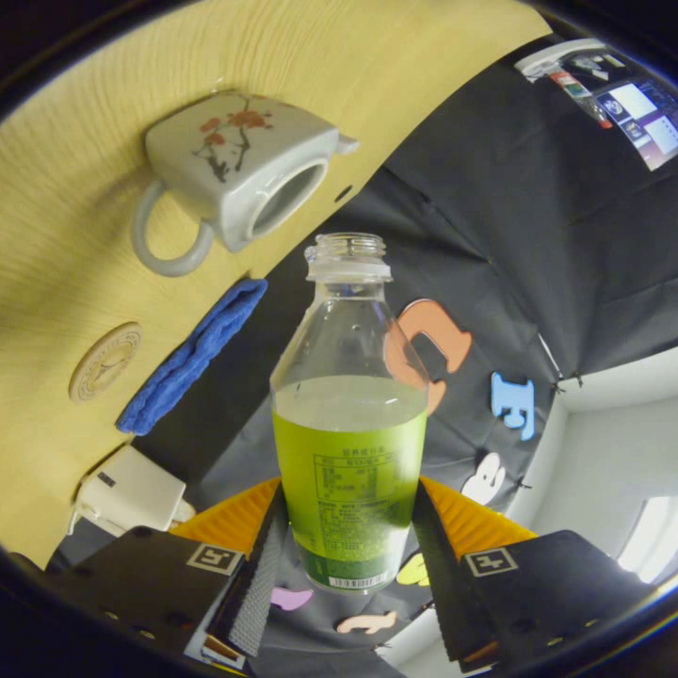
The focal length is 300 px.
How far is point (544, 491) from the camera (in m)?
1.829
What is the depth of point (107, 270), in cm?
13.1
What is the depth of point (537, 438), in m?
1.289
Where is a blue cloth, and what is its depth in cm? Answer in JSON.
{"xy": [185, 365], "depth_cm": 40.5}
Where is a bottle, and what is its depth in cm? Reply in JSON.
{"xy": [347, 378], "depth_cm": 10.0}
